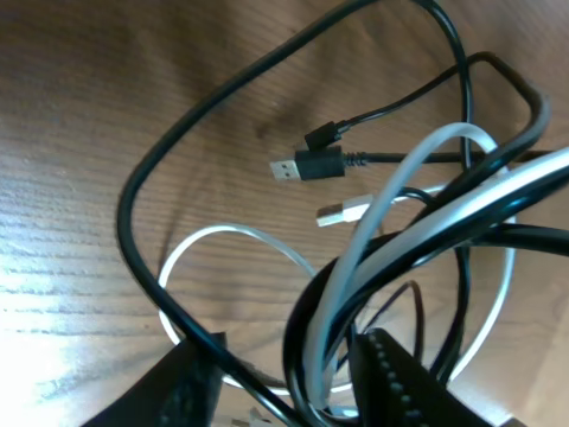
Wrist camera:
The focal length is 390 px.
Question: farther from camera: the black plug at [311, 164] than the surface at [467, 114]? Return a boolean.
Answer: False

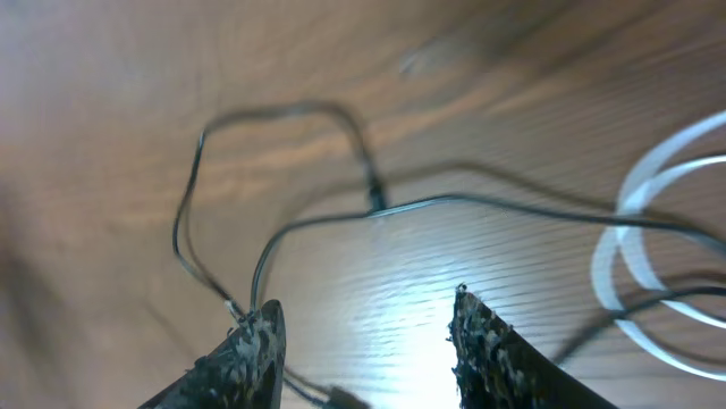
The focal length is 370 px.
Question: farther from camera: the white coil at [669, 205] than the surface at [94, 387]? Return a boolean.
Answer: False

